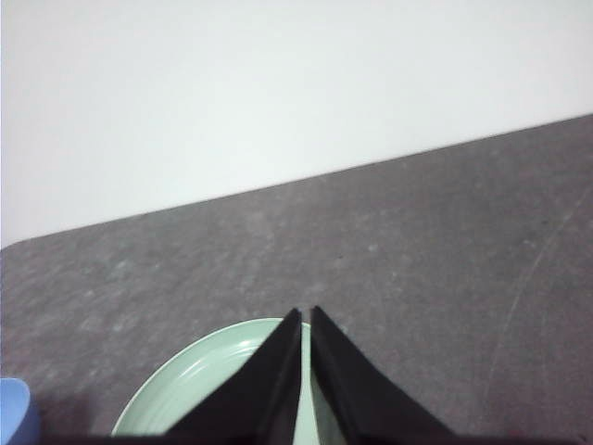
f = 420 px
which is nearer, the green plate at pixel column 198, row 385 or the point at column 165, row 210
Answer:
The green plate at pixel column 198, row 385.
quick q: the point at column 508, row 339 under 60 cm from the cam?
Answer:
Yes.
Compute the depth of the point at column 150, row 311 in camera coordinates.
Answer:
About 52.4 cm.
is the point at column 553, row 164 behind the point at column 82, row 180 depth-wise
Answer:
No.
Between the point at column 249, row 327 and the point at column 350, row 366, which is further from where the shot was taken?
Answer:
The point at column 249, row 327.
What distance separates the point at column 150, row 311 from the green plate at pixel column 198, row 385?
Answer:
About 17.3 cm.
